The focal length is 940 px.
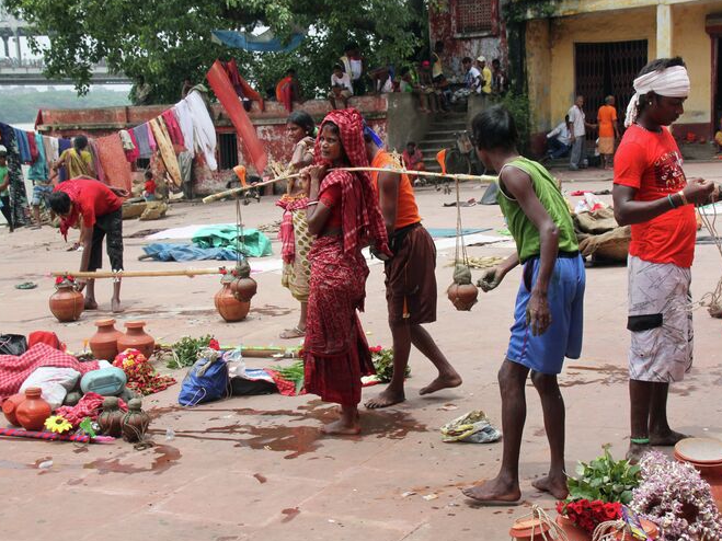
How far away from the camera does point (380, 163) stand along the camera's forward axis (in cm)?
563

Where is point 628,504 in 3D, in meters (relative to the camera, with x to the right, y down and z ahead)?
(0.93, 0.81, 3.26)

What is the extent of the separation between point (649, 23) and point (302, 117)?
17.5 m

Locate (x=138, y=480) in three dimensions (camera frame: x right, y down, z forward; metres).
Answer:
(-1.14, 1.07, 4.80)

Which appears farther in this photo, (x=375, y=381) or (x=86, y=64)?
(x=86, y=64)

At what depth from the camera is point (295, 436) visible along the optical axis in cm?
536

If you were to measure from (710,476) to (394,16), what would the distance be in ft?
62.6

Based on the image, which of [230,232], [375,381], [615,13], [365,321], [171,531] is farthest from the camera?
[615,13]

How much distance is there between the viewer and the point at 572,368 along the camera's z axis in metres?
6.27

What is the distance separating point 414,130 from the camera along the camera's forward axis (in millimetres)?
23166

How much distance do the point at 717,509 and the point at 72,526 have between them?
9.03 feet

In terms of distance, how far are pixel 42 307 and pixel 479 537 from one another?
7.67m

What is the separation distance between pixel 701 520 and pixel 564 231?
1.44 meters

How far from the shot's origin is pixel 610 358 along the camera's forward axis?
21.2 feet

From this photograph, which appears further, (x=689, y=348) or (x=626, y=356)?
(x=626, y=356)

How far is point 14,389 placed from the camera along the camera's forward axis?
628 centimetres

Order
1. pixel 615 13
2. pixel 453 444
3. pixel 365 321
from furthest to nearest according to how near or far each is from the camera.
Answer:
1. pixel 615 13
2. pixel 365 321
3. pixel 453 444

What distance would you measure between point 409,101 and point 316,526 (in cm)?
1963

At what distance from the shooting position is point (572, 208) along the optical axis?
11.8 m

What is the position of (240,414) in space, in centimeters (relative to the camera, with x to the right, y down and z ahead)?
(-75, 90, 588)

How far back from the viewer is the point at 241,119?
18508mm

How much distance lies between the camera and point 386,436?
206 inches

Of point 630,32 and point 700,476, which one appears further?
point 630,32
